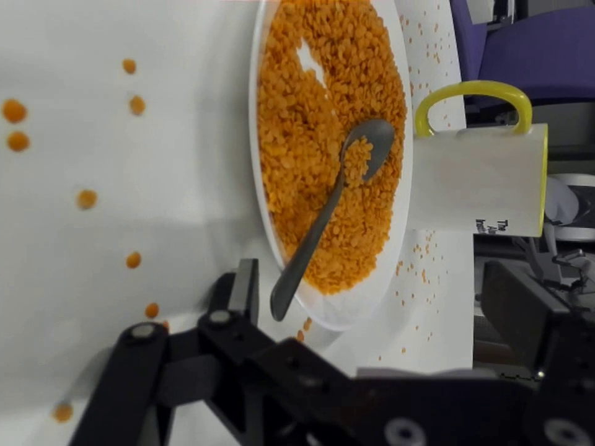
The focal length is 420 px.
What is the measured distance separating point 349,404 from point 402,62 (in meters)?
0.232

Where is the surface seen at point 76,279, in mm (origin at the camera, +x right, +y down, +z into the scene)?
(-53, 13, 100)

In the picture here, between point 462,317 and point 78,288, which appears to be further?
point 462,317

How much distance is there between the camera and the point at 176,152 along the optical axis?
0.127 meters

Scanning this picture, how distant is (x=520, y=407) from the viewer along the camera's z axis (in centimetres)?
8.1

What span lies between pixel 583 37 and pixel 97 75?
1.701 meters

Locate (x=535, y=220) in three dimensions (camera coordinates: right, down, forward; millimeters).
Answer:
(157, -1, 286)

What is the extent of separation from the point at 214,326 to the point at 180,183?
0.046 metres

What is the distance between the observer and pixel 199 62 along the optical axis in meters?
0.133

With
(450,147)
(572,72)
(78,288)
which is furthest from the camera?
(572,72)

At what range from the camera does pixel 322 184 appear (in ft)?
0.619

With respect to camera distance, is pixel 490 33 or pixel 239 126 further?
pixel 490 33

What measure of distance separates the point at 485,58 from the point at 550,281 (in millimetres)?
884

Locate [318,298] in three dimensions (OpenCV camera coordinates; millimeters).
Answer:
(9, 33, 188)

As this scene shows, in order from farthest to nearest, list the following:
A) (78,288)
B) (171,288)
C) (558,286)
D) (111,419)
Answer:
1. (558,286)
2. (171,288)
3. (78,288)
4. (111,419)

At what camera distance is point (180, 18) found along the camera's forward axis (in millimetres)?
126

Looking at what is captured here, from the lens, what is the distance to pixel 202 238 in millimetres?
138

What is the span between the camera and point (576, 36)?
140.3 cm

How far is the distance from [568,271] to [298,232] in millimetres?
1081

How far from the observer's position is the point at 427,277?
426 mm

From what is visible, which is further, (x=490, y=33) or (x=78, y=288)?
(x=490, y=33)

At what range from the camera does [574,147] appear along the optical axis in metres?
2.370

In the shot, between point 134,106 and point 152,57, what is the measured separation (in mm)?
16
